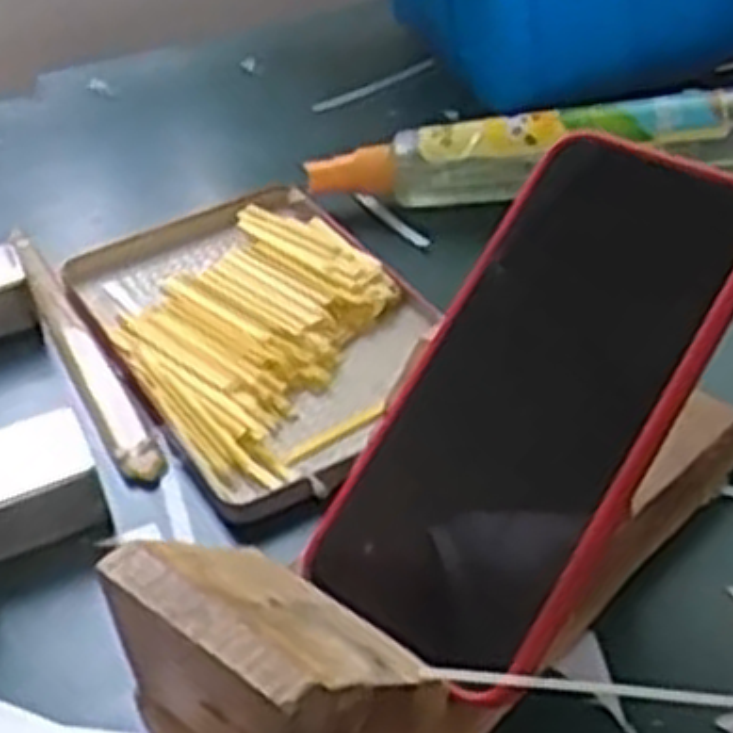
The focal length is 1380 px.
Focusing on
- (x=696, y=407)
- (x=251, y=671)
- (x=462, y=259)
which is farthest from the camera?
(x=462, y=259)

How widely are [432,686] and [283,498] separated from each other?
13.0 cm

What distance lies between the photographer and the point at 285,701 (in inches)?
13.17

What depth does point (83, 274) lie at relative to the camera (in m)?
0.620

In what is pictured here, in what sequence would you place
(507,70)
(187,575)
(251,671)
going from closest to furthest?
(251,671) < (187,575) < (507,70)

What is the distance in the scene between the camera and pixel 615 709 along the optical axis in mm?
391

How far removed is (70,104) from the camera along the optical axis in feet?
2.593

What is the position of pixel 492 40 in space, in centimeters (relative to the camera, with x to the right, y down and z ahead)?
(6.2, -16.1, 67.1)

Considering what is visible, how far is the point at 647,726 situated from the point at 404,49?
1.600 feet

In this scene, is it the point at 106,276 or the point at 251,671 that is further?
the point at 106,276

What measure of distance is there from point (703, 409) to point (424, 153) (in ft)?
0.703

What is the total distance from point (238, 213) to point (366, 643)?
0.296 metres

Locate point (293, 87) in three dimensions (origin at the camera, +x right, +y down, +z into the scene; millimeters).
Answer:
(-42, -159, 778)

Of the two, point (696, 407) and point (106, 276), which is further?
point (106, 276)

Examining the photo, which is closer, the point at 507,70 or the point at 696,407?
the point at 696,407

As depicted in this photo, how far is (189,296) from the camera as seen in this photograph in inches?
22.85

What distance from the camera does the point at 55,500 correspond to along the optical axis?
50.0 cm

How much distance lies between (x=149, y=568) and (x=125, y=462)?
145 mm

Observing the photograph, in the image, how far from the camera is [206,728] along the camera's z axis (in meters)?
0.380

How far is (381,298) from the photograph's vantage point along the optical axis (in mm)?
565

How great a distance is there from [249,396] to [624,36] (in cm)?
29.2

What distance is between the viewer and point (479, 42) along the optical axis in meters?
0.681

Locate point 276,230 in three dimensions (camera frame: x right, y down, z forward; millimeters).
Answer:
(-40, -60, 613)
